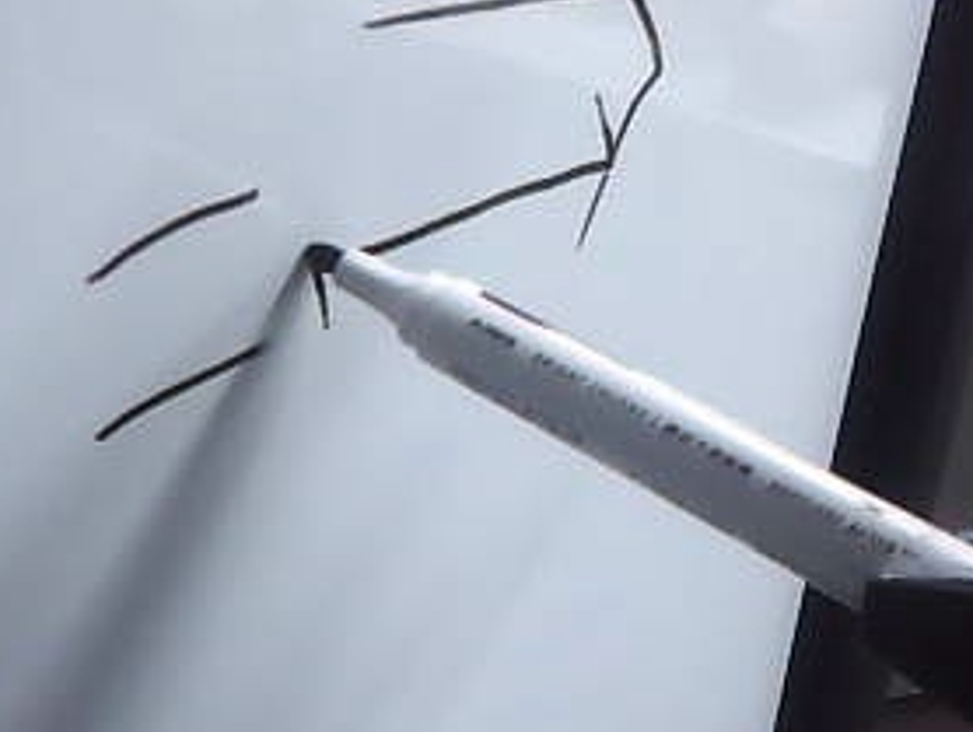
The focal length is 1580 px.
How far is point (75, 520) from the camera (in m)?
0.252
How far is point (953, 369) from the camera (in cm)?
42.8
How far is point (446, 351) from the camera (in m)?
0.245
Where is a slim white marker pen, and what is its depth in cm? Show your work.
Position in the image: (652, 436)
Opposite edges: (310, 260), (911, 576)
Span in the image = √((911 − 310)² + (576 − 260)²) = 679 px
True span ≈ 10.8 cm
Depth = focal length × true span / span in the image = 1580 × 10.8 / 679 = 25.1 cm
